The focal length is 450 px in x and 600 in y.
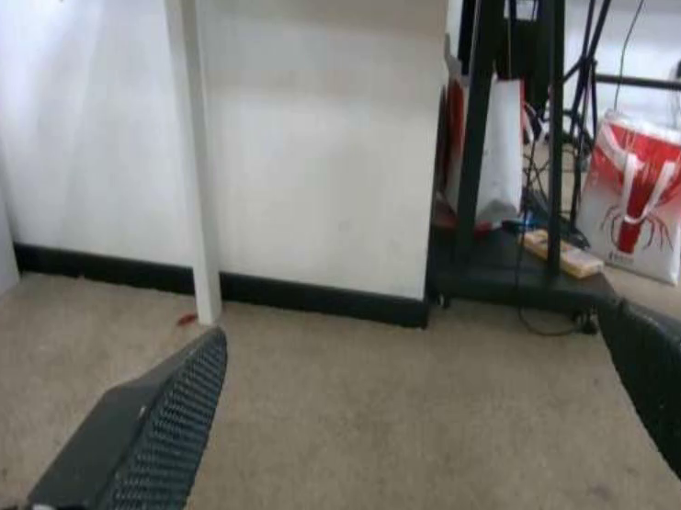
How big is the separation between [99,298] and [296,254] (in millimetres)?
417

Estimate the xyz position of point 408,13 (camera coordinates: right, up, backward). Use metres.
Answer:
(0.116, 0.302, -0.759)

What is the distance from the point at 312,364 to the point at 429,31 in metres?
0.474

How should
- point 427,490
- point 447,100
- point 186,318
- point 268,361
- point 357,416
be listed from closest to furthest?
point 427,490
point 357,416
point 268,361
point 186,318
point 447,100

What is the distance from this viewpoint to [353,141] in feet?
2.732

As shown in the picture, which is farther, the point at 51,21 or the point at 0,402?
the point at 51,21

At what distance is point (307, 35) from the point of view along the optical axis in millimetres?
795

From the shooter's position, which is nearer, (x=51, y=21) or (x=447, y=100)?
(x=51, y=21)

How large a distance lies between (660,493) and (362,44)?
69.6cm

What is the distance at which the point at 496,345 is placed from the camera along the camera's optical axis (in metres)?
0.867

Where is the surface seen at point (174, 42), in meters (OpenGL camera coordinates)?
(-0.270, 0.259, -0.764)

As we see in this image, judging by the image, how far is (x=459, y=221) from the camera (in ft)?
3.138

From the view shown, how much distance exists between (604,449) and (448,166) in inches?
23.80

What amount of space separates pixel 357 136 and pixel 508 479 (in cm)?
50.2

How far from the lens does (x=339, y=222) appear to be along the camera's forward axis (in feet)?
2.890

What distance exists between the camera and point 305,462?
0.619 meters

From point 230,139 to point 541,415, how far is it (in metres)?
0.670

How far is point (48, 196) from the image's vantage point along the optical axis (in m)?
0.975

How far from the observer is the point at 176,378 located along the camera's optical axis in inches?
3.57

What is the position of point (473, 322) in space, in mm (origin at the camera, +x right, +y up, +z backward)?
(286, -109, -933)

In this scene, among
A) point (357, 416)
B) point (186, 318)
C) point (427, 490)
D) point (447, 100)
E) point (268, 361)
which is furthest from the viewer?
point (447, 100)

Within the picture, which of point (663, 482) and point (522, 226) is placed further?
point (522, 226)

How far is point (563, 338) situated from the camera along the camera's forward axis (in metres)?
0.896
